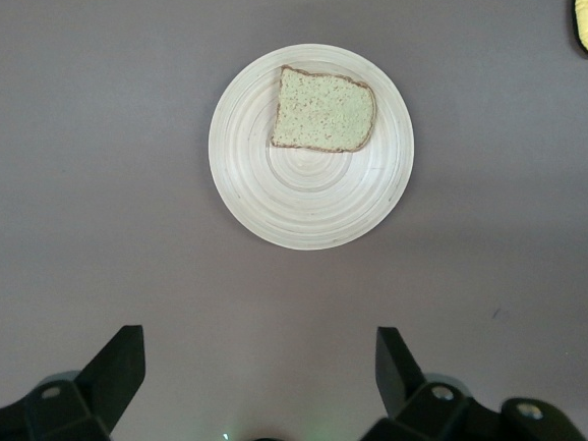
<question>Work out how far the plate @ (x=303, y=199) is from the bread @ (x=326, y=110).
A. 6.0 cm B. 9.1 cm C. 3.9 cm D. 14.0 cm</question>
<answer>D. 14.0 cm</answer>
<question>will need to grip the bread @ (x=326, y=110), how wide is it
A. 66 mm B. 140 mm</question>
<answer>B. 140 mm</answer>
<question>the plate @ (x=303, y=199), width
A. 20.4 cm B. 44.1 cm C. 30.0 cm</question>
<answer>C. 30.0 cm</answer>
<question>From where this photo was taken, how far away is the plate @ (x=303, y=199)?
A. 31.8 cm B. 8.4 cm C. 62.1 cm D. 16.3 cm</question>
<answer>C. 62.1 cm</answer>
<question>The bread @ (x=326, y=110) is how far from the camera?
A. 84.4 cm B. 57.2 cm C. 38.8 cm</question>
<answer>B. 57.2 cm</answer>
